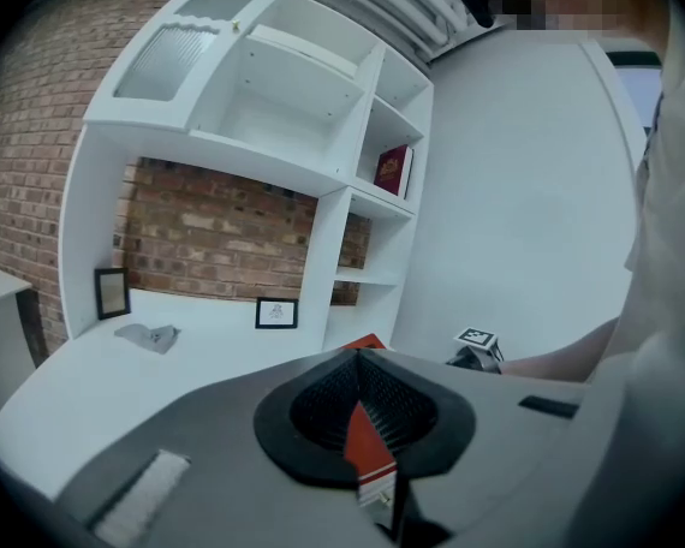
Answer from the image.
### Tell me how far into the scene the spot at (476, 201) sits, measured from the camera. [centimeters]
Roughly 70.4 centimeters from the viewpoint.

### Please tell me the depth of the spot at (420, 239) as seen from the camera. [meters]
The camera is 0.978 meters from the spot at (420, 239).

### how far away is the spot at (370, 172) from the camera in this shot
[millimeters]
Depth: 734 millimeters.

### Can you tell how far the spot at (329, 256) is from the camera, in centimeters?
It's about 50.9 centimeters away.

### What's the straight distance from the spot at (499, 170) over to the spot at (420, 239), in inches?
The distance is about 21.8 inches.

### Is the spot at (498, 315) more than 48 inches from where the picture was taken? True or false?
False

